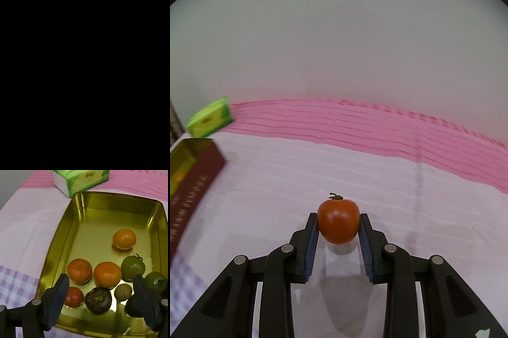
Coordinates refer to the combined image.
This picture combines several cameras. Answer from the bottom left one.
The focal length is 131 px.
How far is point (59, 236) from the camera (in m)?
0.20
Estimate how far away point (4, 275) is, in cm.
19.8
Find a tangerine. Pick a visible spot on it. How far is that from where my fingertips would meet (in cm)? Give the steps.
Where the fingertips would meet: pixel (99, 275), depth ≈ 13.1 cm
Tangerine: pixel (107, 274), depth ≈ 17.2 cm
Forward = object depth - fingertip depth = 17.2 - 13.1 = 4.1 cm
Right of the fingertips ≈ 1.0 cm
Down from the fingertips ≈ 1.0 cm
Straight-line distance = √(forward² + right² + down²) = √(4.1² + 1.0² + 1.0²) = 4.3 cm
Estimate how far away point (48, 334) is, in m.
0.15
